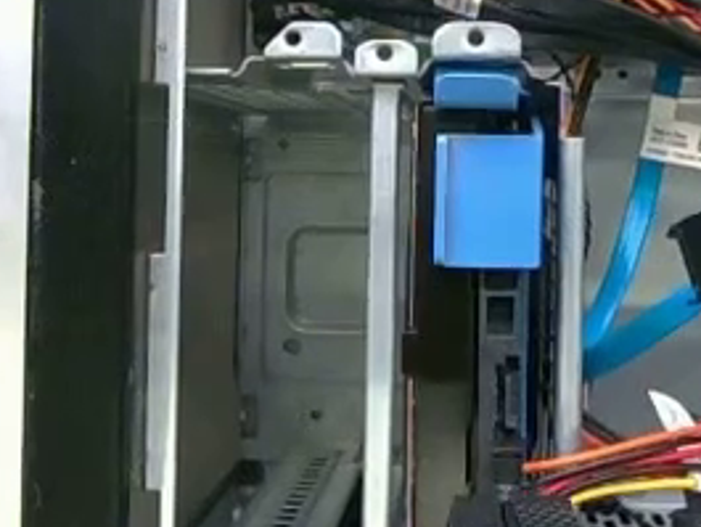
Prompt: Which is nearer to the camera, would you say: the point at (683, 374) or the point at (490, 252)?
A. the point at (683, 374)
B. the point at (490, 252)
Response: B

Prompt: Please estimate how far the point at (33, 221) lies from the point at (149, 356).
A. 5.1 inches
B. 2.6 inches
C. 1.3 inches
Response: C

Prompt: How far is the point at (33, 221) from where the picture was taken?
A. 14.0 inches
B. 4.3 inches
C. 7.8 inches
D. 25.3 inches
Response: C

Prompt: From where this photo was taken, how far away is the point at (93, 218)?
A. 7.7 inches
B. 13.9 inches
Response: A

